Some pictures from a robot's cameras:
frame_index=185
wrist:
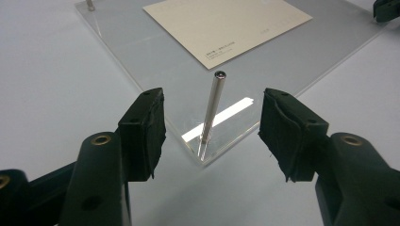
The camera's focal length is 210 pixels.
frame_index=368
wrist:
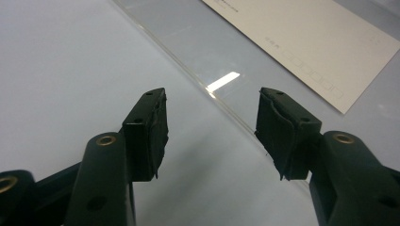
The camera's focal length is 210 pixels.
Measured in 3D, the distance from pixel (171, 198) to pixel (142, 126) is 8.1 cm.
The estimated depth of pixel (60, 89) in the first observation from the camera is 17.6 cm.
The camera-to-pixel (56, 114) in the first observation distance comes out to 16.1 cm.
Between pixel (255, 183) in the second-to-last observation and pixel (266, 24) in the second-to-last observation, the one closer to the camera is pixel (255, 183) in the second-to-last observation.
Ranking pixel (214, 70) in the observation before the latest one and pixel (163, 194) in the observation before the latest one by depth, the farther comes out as pixel (214, 70) in the observation before the latest one.
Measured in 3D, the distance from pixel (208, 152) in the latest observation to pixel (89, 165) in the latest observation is 10.4 cm.
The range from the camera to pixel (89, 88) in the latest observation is 17.5 cm.
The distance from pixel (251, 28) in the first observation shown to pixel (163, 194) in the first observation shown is 21.7 cm.
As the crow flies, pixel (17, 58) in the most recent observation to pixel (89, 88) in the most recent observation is 7.0 cm.
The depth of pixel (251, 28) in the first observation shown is 25.3 cm.
